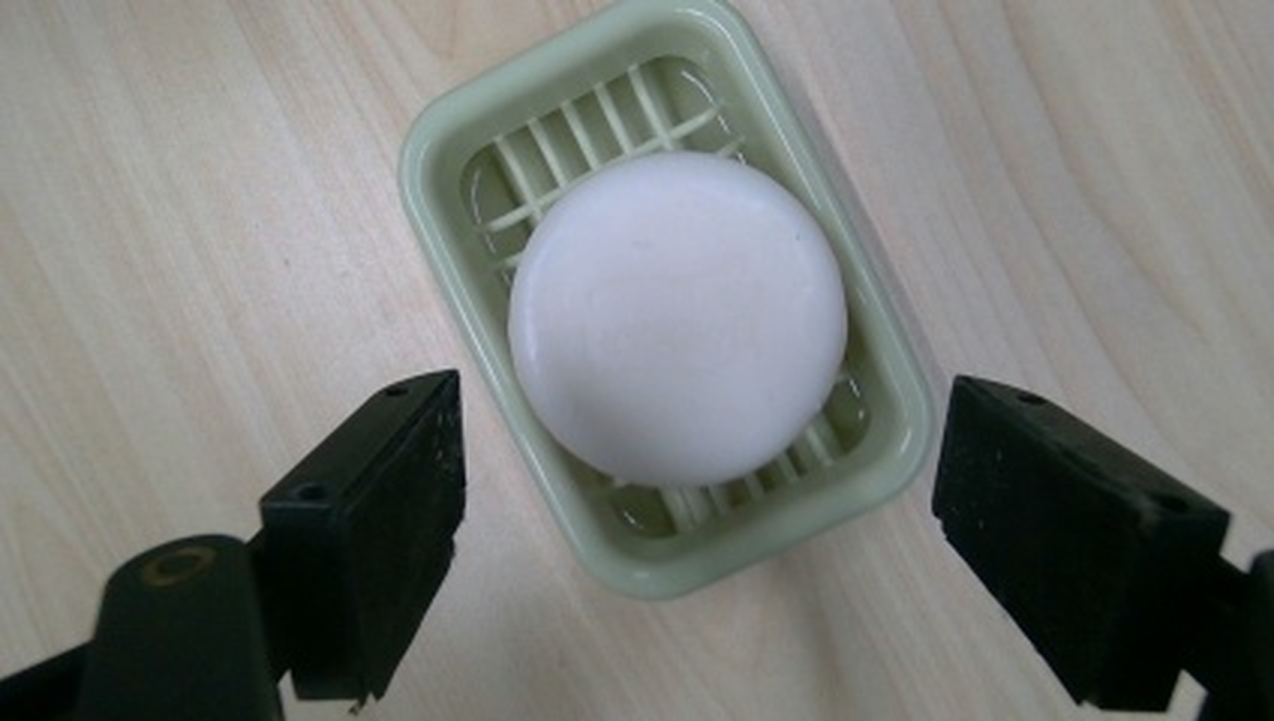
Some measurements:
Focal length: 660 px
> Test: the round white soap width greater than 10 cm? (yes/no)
No.
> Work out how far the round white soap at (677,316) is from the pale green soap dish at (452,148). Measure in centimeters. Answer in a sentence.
The Euclidean distance from the round white soap to the pale green soap dish measures 6.6 cm.
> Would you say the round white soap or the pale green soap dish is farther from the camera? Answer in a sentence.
In this photo, of the round white soap and the pale green soap dish, the more distant one is the pale green soap dish.
